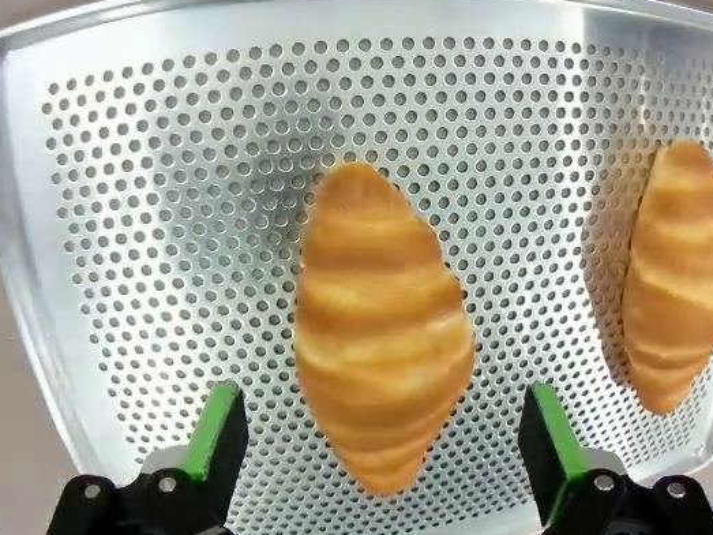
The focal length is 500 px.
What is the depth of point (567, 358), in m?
0.237
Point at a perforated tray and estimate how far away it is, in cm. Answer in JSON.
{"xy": [160, 128], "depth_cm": 16.6}
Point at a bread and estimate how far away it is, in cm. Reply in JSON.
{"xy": [385, 336], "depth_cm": 16.3}
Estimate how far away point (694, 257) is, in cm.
18.5
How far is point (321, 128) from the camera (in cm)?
17.8
